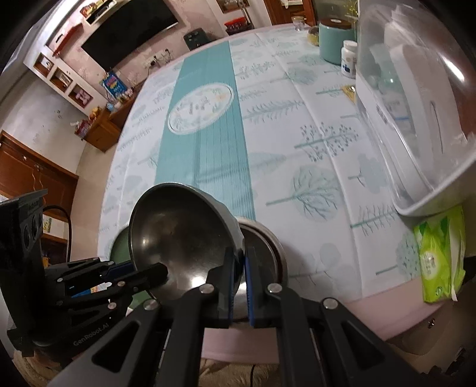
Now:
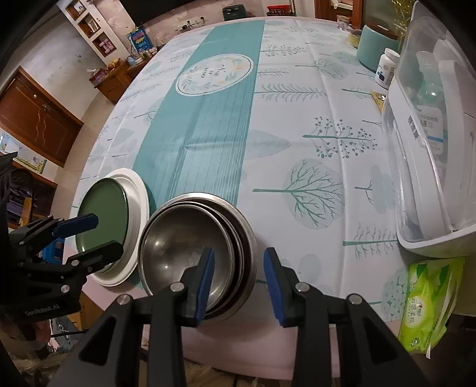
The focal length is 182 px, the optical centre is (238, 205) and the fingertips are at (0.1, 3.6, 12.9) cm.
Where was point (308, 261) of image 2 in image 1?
[327, 249]
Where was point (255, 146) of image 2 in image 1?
[258, 166]
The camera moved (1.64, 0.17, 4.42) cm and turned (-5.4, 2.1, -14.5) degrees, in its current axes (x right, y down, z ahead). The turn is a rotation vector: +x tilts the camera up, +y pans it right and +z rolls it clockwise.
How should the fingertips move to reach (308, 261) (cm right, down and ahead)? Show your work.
Match in image 1: (327, 249)
Lens distortion: too large to triangulate
Depth by eye ≈ 20.4 cm
Right of the camera ≈ 8.6 cm
Down from the camera ≈ 6.8 cm
From the fingertips = (right, down, depth) - fingertips = (8.6, 6.8, 20.4) - (0.1, 3.6, 12.9) = (8.5, 3.2, 7.5) cm
Between the fingers? no
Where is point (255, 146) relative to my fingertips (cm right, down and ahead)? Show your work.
Match in image 1: (258, 166)
Lens distortion: small
Without the rotation = (258, 166) rotated by (5.4, -2.1, 14.5) degrees = (263, 154)
Shift in x = 263 - 255 = 8 px, too small to triangulate
Depth by eye ≈ 26.7 cm
Right of the camera ≈ 2.6 cm
Down from the camera ≈ -9.1 cm
From the fingertips = (right, down, depth) - fingertips = (2.6, -9.1, 26.7) - (0.1, 3.6, 12.9) = (2.5, -12.7, 13.8) cm
Between the fingers? no
